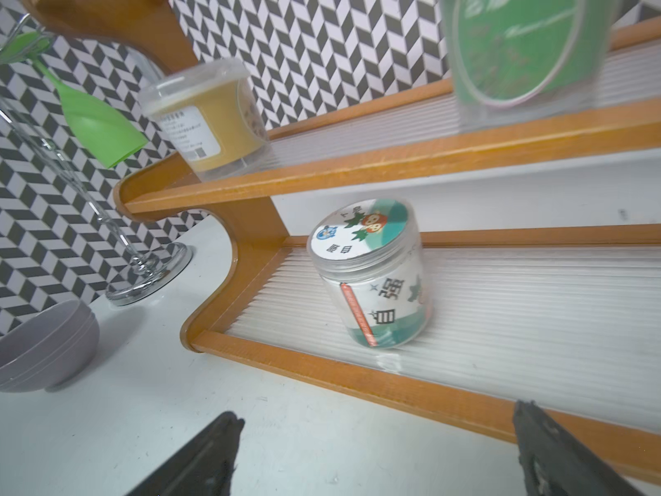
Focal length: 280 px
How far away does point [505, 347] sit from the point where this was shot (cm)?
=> Somewhere near 18 centimeters.
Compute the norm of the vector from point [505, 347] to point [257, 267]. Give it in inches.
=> It comes to 12 inches.
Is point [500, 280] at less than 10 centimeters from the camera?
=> No.
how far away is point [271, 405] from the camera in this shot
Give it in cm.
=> Depth: 23 centimeters.
